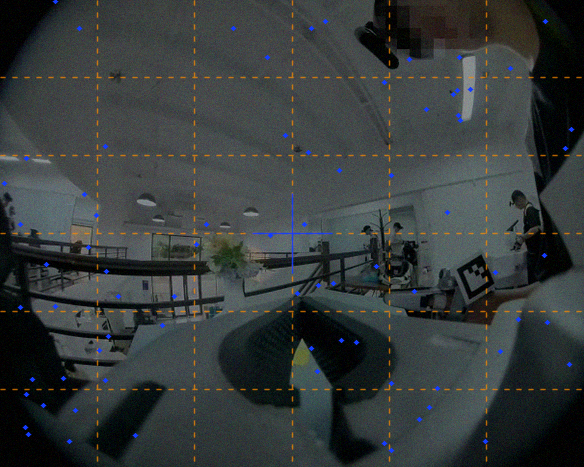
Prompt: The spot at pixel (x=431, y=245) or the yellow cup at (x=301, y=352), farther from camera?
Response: The spot at pixel (x=431, y=245) sits farther back.

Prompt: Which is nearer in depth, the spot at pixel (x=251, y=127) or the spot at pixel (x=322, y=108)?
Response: Pretty sure it's the spot at pixel (x=322, y=108).

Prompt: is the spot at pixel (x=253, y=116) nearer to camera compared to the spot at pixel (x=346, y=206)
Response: yes

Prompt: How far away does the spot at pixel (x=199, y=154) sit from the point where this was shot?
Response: The camera is 10.9 ft from the spot at pixel (x=199, y=154).

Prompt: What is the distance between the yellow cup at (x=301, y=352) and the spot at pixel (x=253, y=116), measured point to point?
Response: Around 11.3 ft.

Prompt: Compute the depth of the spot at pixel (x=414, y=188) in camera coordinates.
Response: Around 7.7 ft.

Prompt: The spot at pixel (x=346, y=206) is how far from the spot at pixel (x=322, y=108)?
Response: About 7.7 ft apart.

